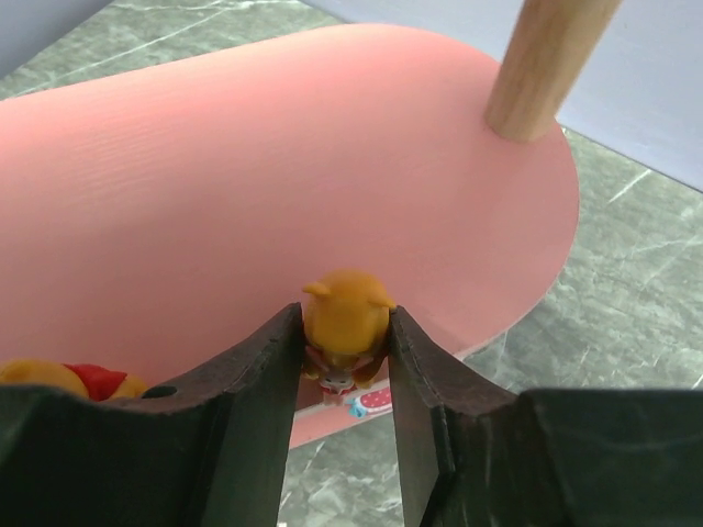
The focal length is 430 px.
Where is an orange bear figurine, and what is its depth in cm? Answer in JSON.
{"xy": [349, 304], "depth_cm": 12.4}
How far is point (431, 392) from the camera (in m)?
0.074
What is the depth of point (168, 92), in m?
0.204
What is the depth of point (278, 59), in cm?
21.4
